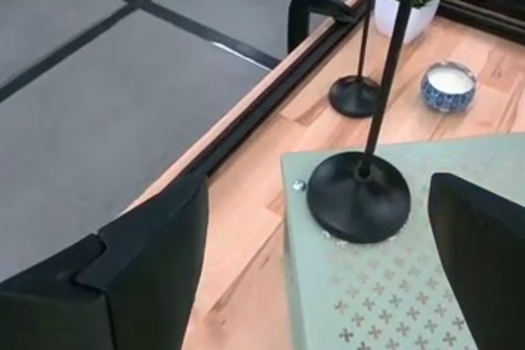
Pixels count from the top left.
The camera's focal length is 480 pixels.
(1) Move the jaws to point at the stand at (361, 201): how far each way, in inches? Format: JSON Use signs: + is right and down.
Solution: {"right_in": 1.7, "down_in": 4.0}
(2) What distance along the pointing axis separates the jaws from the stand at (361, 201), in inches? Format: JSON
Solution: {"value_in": 7.0}
